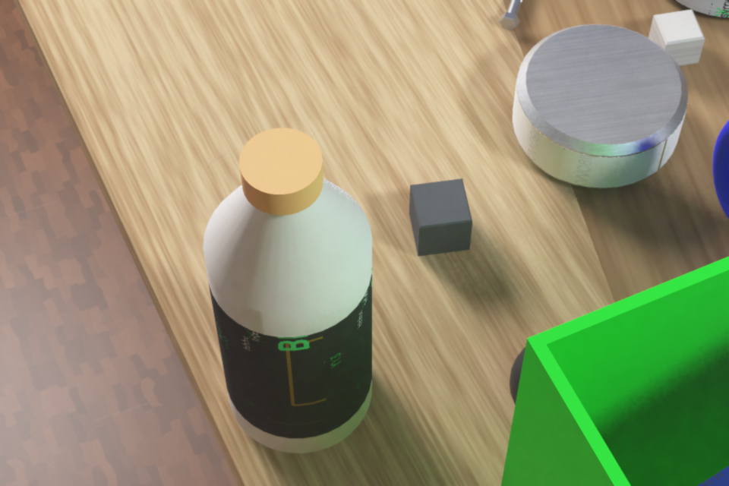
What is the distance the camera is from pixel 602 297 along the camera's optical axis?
2.285ft

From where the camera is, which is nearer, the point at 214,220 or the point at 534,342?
the point at 534,342

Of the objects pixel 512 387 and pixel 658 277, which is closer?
pixel 512 387

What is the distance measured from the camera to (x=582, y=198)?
72.8cm

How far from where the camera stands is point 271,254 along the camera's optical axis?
541mm

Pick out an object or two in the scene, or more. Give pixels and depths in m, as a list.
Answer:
- bottle (291, 297): 0.548 m
- block (678, 36): 0.759 m

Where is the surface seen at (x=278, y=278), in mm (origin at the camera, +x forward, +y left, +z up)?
(545, 32, -13)

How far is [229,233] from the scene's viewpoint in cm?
55.0

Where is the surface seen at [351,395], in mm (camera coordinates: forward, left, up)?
(628, 5, -66)

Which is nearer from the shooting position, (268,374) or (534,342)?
(534,342)

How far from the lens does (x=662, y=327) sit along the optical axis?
1.499 ft

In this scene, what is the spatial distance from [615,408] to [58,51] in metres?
0.413

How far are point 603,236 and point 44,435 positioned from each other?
102.0 cm

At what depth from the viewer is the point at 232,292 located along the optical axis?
554 millimetres

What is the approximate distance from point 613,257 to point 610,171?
0.139 feet

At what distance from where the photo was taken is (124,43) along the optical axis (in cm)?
78.6

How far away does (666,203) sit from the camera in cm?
72.6

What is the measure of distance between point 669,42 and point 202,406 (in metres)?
0.304
